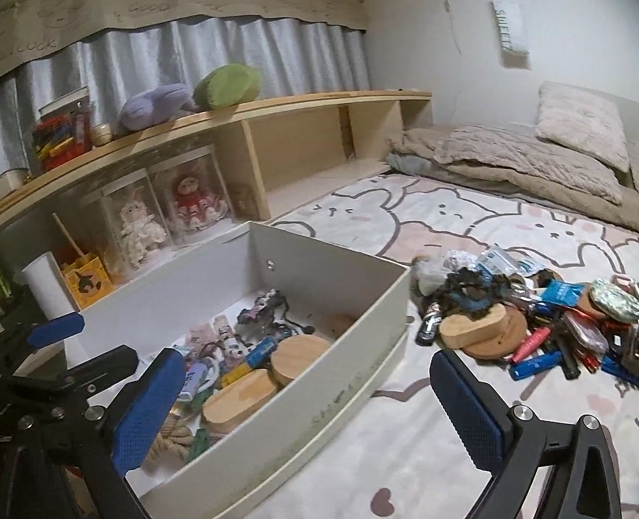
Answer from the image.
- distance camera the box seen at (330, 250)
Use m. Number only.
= 0.329
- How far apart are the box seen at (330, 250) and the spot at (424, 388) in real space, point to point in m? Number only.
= 0.188
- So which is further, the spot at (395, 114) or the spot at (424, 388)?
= spot at (395, 114)
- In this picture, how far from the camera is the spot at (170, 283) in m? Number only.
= 0.348
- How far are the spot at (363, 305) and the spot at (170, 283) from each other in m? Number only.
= 0.250
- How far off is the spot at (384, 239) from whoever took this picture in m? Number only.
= 0.592
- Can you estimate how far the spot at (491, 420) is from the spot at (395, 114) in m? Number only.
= 1.144
